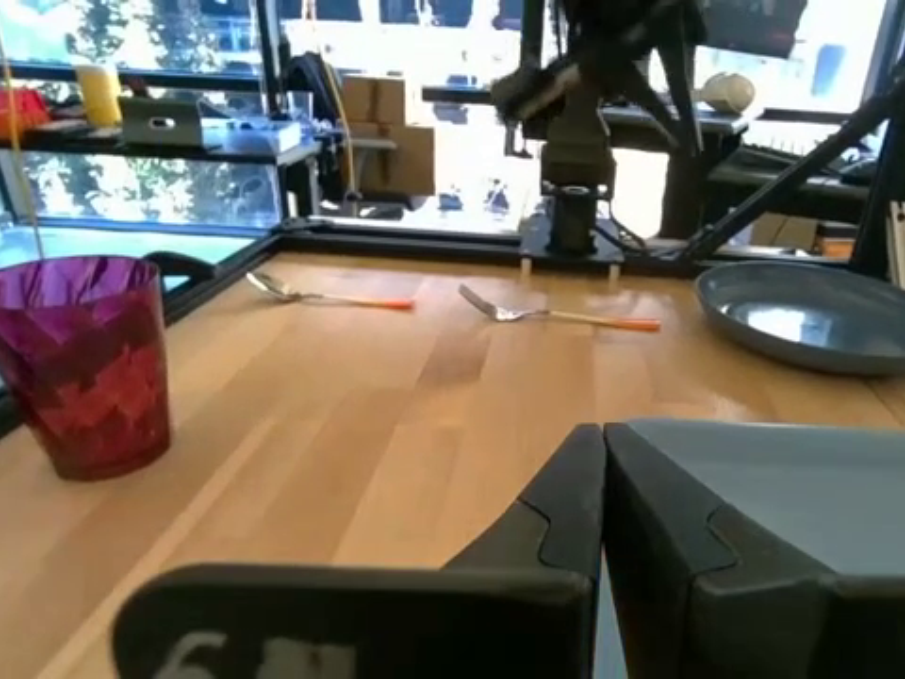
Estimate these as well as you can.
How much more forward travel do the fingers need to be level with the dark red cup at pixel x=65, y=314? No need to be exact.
The along-axis distance from the fingertips to the dark red cup works out to 21 cm.

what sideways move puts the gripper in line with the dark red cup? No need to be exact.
The TCP must translate sideways to align with the dark red cup, by 26 cm left.

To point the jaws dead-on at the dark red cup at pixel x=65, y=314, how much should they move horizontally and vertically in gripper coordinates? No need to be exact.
Aligning the claw with the dark red cup at pixel x=65, y=314 in the gripper's own frame takes 26 cm left and 4 cm down.

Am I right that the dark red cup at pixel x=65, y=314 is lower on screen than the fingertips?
No.

